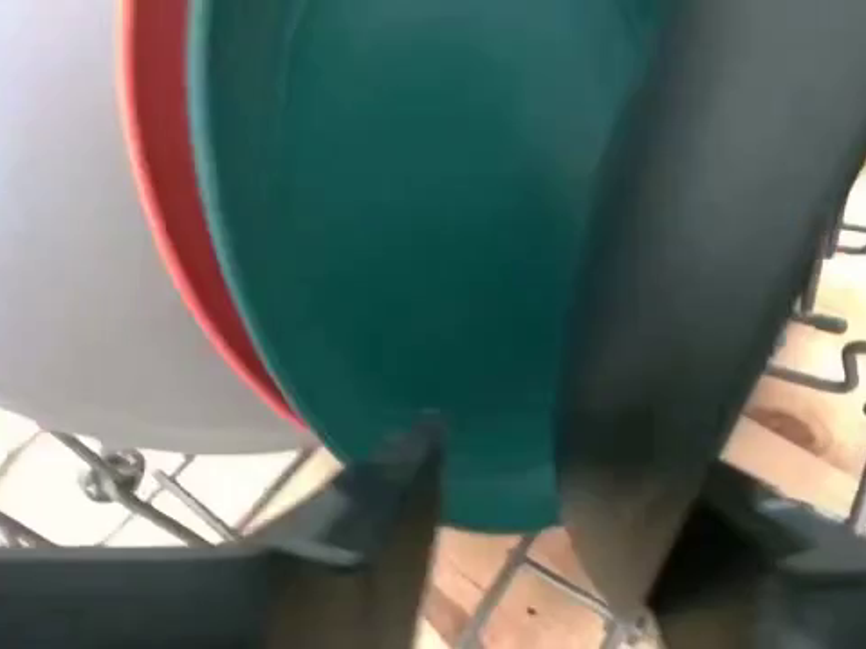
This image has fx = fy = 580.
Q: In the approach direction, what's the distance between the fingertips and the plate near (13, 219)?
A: 1.3 inches
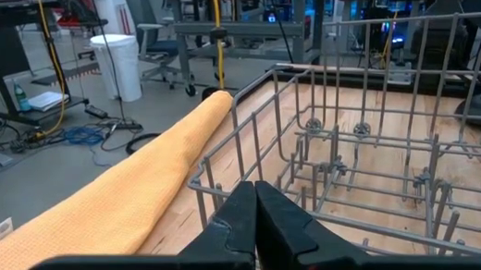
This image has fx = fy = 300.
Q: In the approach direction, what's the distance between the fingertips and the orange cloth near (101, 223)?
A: 6.1 inches
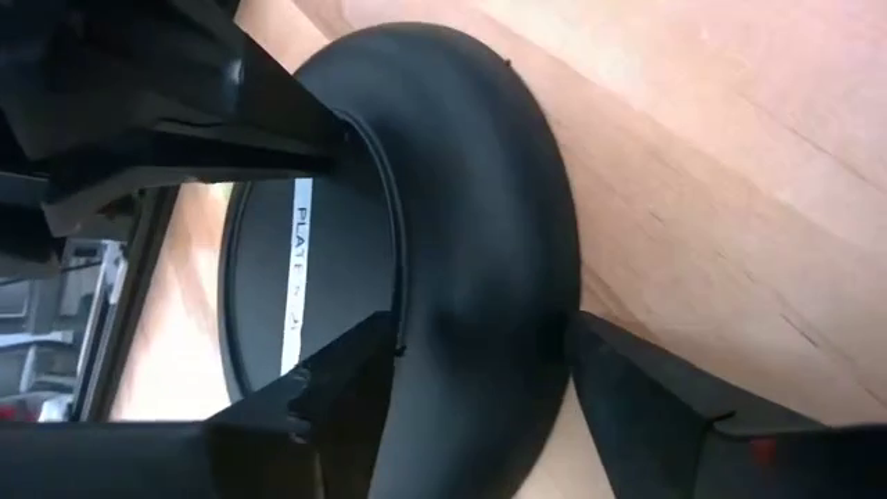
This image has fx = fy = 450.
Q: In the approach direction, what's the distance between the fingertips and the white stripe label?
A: 1.7 inches
